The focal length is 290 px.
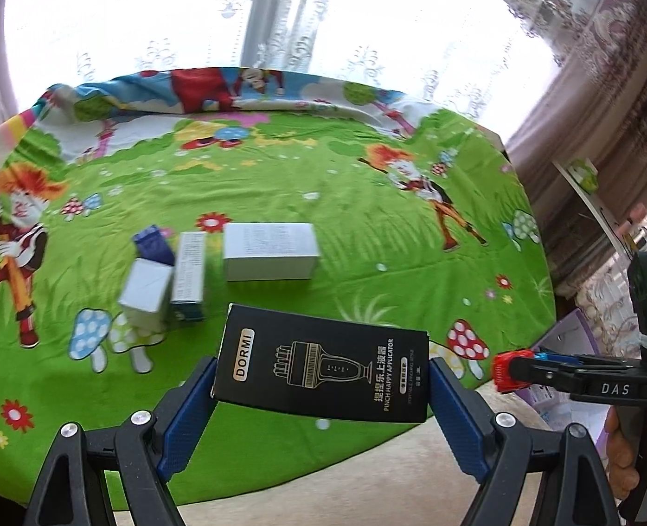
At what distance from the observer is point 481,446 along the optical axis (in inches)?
2.33

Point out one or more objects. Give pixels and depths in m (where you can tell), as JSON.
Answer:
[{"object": "green cartoon cloth", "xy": [327, 193], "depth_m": 0.369}, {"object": "larger white box", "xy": [271, 252], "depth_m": 0.243}, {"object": "toy vehicle", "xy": [500, 374], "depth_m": 0.188}, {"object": "black box", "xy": [323, 363], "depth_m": 0.100}, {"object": "window", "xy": [280, 20]}]

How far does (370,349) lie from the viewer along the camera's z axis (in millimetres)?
105

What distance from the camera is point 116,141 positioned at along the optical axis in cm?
34.3

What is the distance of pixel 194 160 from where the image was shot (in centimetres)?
35.0

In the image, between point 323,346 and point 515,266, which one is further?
point 515,266

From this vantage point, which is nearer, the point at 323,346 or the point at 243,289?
the point at 323,346

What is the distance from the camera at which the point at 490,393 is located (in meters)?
0.237

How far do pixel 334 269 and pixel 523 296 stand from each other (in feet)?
1.009

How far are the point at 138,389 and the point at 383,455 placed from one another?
0.653 feet

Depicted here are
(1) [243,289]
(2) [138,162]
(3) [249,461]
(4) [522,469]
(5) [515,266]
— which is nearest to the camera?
(4) [522,469]

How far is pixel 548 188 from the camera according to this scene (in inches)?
39.44

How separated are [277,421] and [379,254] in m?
0.210

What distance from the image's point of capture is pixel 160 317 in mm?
188

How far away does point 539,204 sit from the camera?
1098mm

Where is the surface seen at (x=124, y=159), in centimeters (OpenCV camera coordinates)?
(-28.8, -15.6, 32.4)

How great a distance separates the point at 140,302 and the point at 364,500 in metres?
0.205

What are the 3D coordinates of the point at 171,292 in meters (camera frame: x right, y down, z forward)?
(-0.120, 0.022, 0.202)
